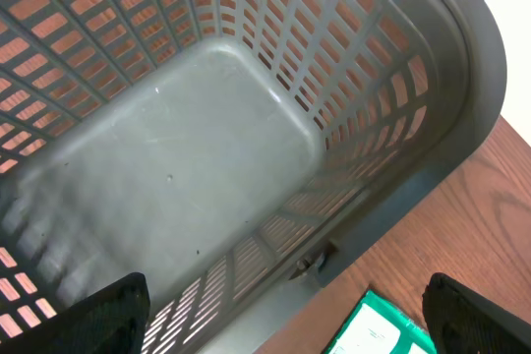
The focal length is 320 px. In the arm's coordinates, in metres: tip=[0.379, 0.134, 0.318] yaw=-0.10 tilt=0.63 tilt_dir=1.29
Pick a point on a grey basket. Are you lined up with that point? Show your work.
Grey basket: at (186, 178)
Going straight down, the gripper lands at: (251, 244)
Gap right in the image ≈ -0.085 m
Gap up in the image ≈ 0.082 m
Image right, in the arm's axes = (cos(yaw), sin(yaw)) = (cos(-0.10), sin(-0.10)) = (0.995, -0.100)
Image up, in the arm's axes = (-sin(yaw), cos(yaw)) = (0.100, 0.995)
Move = gap right × image right + gap up × image up = -0.085 × (0.995, -0.100) + 0.082 × (0.100, 0.995) = (-0.076, 0.090) m
Goal = tip + move = (0.379, 0.134) + (-0.076, 0.090) = (0.303, 0.224) m
Length of the move = √((-0.076)² + 0.090²) = 0.118 m
Lined up (within 0.02 m)? 0.118 ≥ 0.02, so no
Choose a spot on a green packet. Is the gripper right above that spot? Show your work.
Green packet: at (378, 330)
Going straight down, the gripper lands at: (251, 244)
Gap right in the image ≈ 0.164 m
Gap up in the image ≈ -0.109 m
Image right, in the arm's axes = (cos(yaw), sin(yaw)) = (cos(-0.10), sin(-0.10)) = (0.995, -0.100)
Image up, in the arm's axes = (-sin(yaw), cos(yaw)) = (0.100, 0.995)
Move = gap right × image right + gap up × image up = 0.164 × (0.995, -0.100) + (-0.109) × (0.100, 0.995) = (0.152, -0.125) m
Goal = tip + move = (0.379, 0.134) + (0.152, -0.125) = (0.531, 0.009) m
Length of the move = √(0.152² + (-0.125)²) = 0.197 m
Lined up (within 0.02 m)? 0.197 ≥ 0.02, so no
